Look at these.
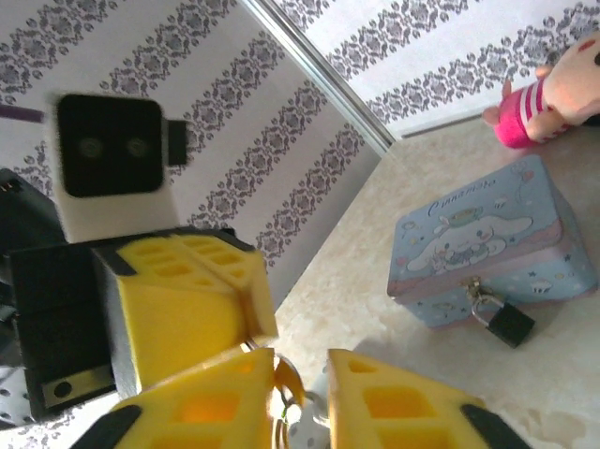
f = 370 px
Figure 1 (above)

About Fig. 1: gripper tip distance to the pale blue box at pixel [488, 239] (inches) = 11.9
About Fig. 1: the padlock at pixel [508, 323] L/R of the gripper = right
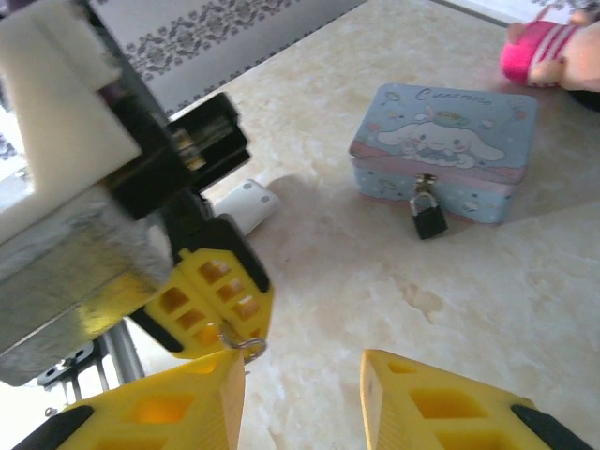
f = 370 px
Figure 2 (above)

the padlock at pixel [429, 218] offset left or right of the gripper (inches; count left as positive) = -5.4
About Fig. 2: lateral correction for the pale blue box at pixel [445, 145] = right
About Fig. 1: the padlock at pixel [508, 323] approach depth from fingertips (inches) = 7.4
